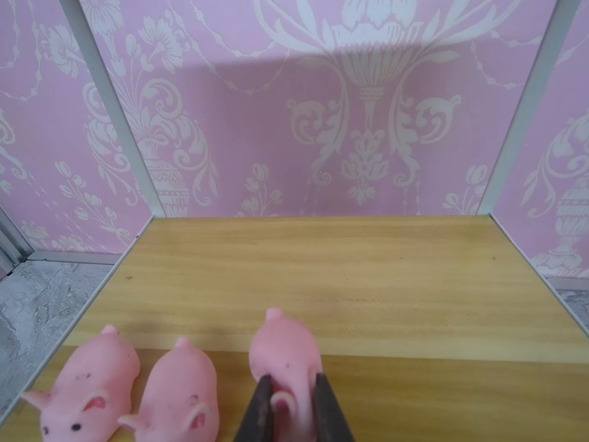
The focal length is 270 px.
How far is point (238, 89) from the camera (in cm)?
30.5
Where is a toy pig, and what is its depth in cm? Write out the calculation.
Position in the image: (82, 408)
Opposite edges: (61, 370), (113, 432)
Size in the image = √((113 − 61)² + (432 − 370)²) = 81 px
Real size ≈ 3.4 cm
Distance from the camera = focal length × real size / size in the image = 270 × 3.4 / 81 = 11.3 cm
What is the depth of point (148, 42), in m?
0.290
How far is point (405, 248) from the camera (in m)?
0.201
